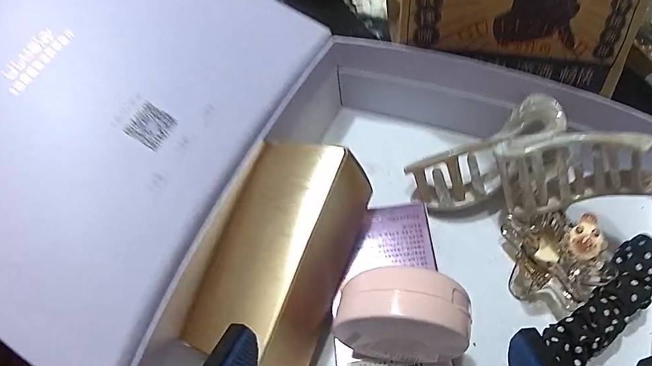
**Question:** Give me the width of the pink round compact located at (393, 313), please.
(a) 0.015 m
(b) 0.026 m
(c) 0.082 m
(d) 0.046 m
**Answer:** (d)

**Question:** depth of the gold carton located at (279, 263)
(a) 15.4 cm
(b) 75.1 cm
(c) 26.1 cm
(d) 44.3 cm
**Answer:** (a)

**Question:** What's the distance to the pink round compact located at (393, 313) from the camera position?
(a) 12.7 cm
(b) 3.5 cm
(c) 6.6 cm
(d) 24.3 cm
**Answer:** (a)

